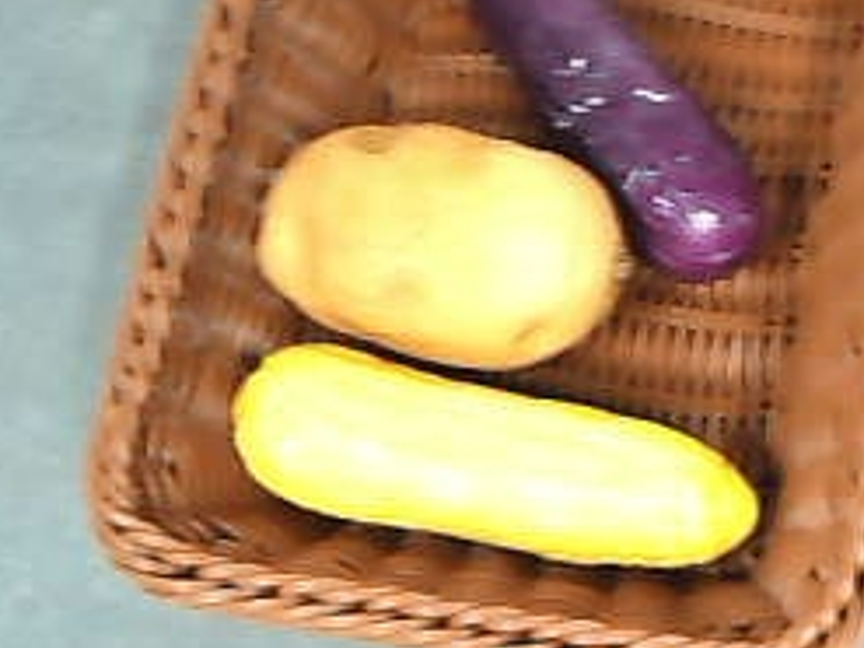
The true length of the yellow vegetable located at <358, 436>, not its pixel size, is 13 cm.
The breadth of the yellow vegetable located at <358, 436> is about 4 cm.
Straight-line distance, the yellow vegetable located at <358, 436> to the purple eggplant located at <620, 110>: 10 cm.
